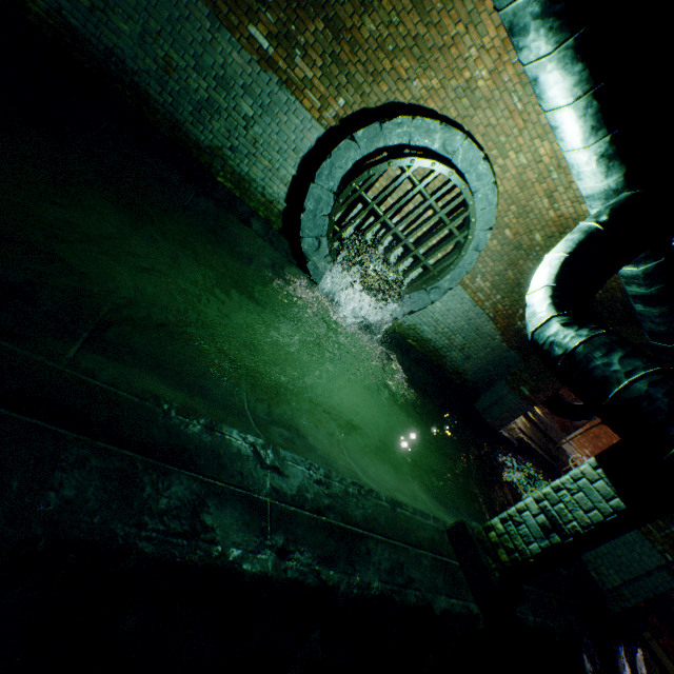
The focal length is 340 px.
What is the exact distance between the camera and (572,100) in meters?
3.10

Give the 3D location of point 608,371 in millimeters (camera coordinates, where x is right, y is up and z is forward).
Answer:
(2150, -271, 2672)

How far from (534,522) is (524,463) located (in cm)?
1679

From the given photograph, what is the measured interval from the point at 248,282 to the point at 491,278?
5073mm

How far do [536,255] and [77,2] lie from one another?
7.84 metres

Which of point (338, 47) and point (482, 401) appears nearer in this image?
point (338, 47)

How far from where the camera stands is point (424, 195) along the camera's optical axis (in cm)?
540

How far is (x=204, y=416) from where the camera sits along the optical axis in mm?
2084

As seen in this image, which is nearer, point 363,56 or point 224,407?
point 224,407

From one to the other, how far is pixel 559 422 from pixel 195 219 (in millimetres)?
22004

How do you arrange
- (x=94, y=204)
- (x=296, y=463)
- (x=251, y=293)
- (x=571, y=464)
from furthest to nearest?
(x=571, y=464) → (x=251, y=293) → (x=94, y=204) → (x=296, y=463)

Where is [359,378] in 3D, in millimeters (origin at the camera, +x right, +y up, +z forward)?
(399, -733, 5941)

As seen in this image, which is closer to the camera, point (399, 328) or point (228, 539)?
point (228, 539)

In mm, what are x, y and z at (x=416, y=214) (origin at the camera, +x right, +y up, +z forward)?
(1318, 2034, 5586)

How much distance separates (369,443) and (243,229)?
12.6 ft

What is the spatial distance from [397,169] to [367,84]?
126 centimetres

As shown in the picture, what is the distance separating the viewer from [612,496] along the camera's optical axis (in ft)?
8.73

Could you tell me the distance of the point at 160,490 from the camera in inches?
62.2

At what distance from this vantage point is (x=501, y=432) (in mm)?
10289

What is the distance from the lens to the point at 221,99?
185 inches

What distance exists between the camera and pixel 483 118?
491 centimetres

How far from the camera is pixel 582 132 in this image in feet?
10.8

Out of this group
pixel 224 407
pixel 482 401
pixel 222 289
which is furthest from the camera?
pixel 482 401
